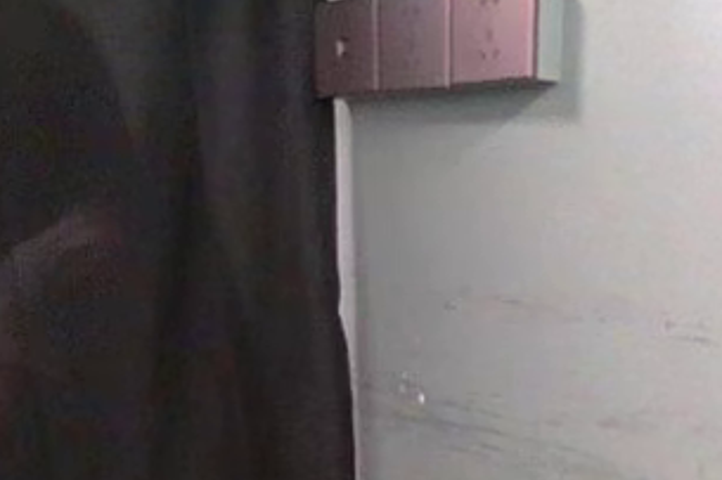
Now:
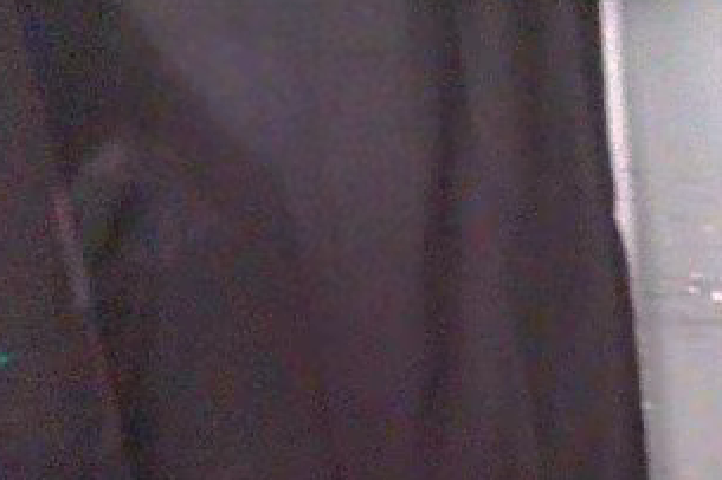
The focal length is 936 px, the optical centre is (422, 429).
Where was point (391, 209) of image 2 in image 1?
[125, 292]
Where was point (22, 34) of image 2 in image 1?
out of view
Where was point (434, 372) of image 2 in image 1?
[161, 445]
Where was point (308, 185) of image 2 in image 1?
[42, 265]
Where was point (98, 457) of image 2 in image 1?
out of view
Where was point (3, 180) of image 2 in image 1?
out of view
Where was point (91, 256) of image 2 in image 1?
out of view
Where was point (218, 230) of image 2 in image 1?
out of view
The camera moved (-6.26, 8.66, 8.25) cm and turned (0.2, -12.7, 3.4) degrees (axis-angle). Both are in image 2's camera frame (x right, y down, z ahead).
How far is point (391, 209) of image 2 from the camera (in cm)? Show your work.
Match in image 1: (125, 292)
Lens distortion: small
Without the rotation = (125, 292) rotated by (-0.2, 12.7, -3.4) degrees = (335, 312)
Disparity in y = 312 − 209 = 103 px
Pixels from centre = 312 − 429 = -117 px
Depth = (focal length × move down − pixels from centre × move ahead) / disparity = (936 × 8.66 − (-117) × 8.25) / 103 = (8105.76 − (-965.25)) / 103 = 9071.01 / 103 = 88.1 cm
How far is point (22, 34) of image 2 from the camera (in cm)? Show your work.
Match in image 1: out of view, so can't triangulate
Depth ≈ 72.1 cm
